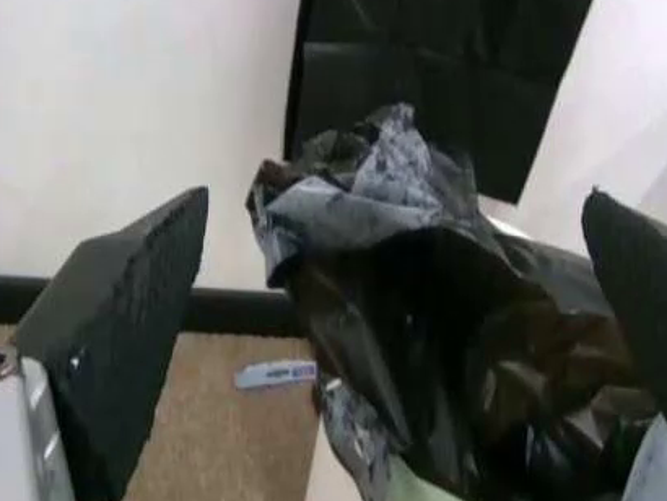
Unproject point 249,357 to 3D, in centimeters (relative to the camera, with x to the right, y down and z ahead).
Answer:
(-10.3, 10.0, 67.5)

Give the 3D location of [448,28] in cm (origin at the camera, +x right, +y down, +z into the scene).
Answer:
(12.0, -17.1, 53.2)

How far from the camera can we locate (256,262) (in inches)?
25.85

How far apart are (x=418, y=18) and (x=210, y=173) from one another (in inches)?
10.03

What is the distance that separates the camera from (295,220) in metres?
0.337

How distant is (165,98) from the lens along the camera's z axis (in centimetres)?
53.5

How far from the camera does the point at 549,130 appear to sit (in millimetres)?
667

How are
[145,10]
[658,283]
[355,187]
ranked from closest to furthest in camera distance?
[658,283] → [355,187] → [145,10]

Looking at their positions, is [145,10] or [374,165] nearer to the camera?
[374,165]

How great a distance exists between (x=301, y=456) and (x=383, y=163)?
1.181ft

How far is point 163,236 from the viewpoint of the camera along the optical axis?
0.109 meters

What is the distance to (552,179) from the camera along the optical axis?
70.4 centimetres

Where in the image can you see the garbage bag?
(469, 340)

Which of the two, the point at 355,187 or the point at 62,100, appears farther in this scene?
the point at 62,100

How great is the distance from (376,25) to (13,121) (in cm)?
35.7

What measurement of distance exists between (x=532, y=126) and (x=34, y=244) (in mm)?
562

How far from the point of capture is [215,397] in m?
0.625

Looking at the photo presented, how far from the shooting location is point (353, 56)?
1.704ft
